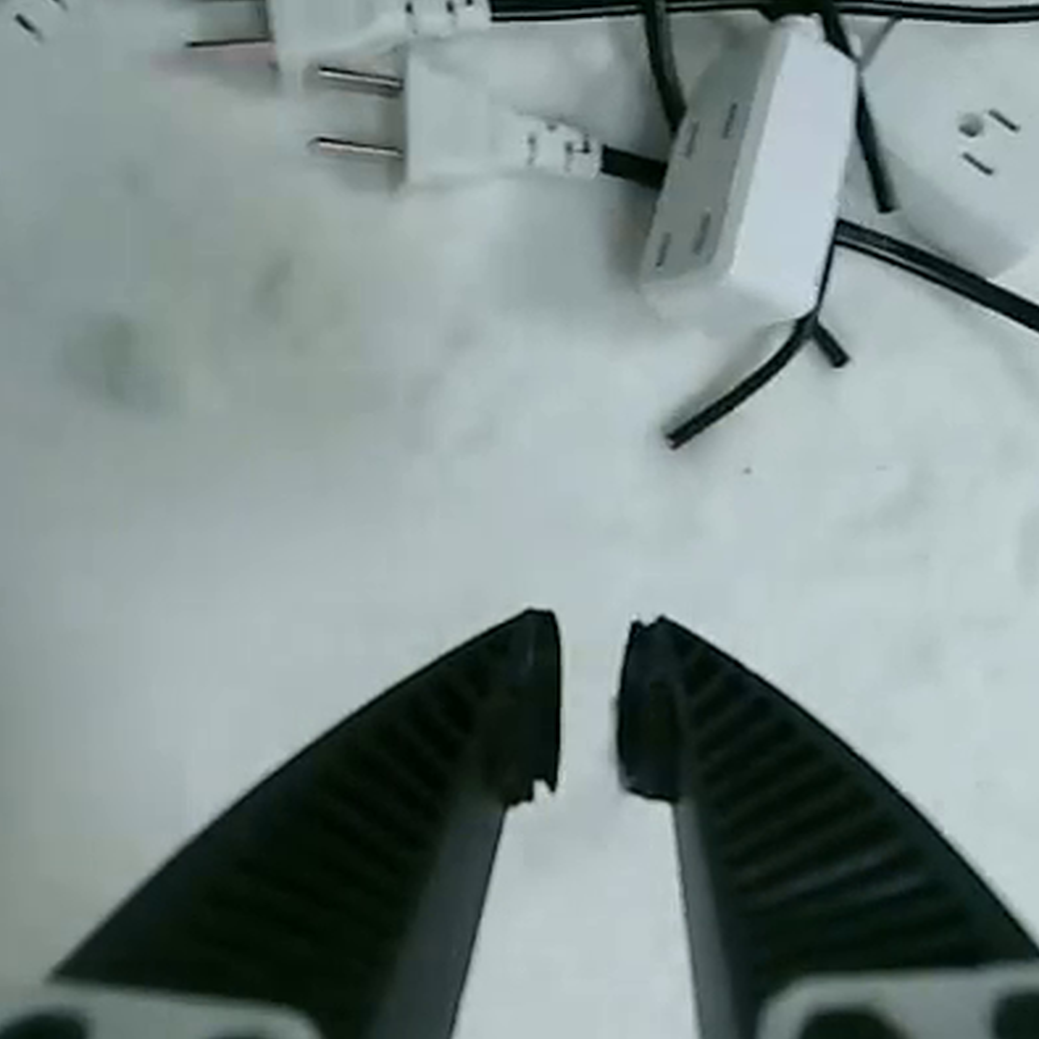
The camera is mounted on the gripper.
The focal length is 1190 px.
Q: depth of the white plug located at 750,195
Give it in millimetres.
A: The camera is 195 mm from the white plug located at 750,195.
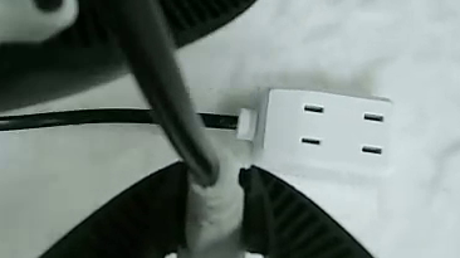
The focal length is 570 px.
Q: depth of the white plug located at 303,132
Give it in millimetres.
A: The camera is 211 mm from the white plug located at 303,132.
